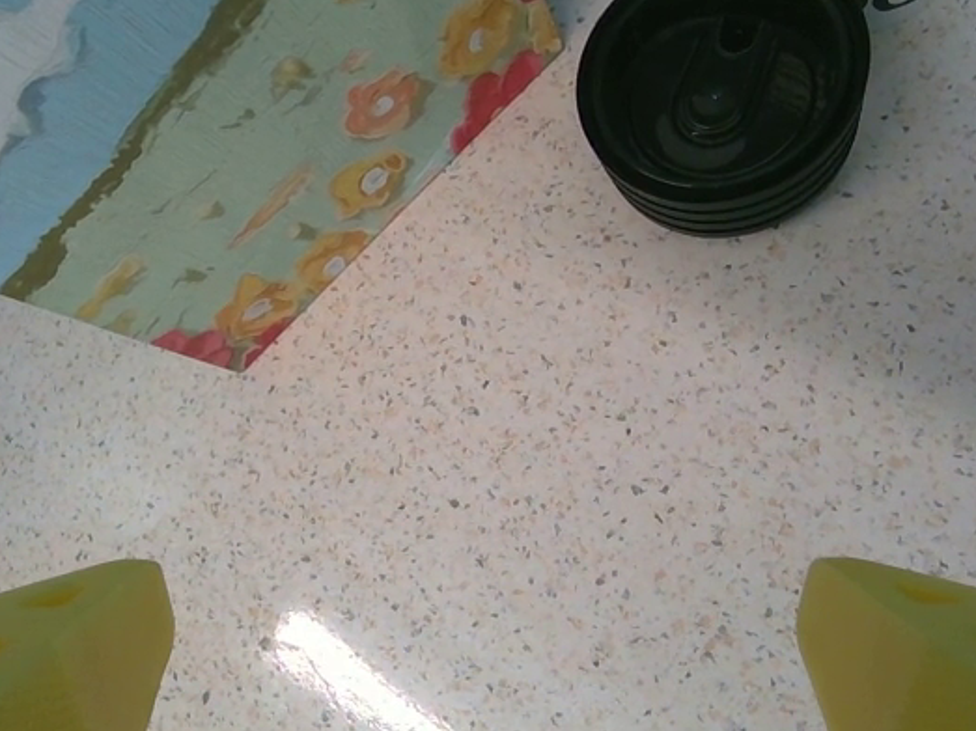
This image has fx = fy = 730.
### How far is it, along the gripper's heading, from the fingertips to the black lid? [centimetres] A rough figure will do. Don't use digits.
nineteen centimetres

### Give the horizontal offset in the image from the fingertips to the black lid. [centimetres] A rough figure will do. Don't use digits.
right: eight centimetres

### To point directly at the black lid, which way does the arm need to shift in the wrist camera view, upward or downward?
up

